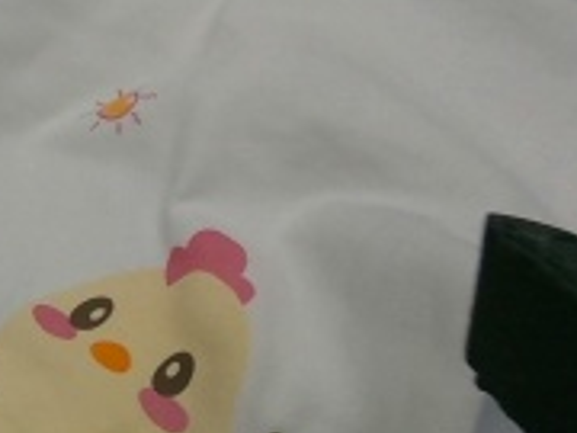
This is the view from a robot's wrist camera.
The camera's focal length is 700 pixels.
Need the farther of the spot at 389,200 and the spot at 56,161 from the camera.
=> Ranking the spot at 389,200 and the spot at 56,161 by depth, the farther comes out as the spot at 56,161.
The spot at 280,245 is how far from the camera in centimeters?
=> The spot at 280,245 has a depth from the camera of 19.5 centimetres.
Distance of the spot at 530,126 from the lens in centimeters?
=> The spot at 530,126 lies at roughly 22.3 centimetres from the camera.
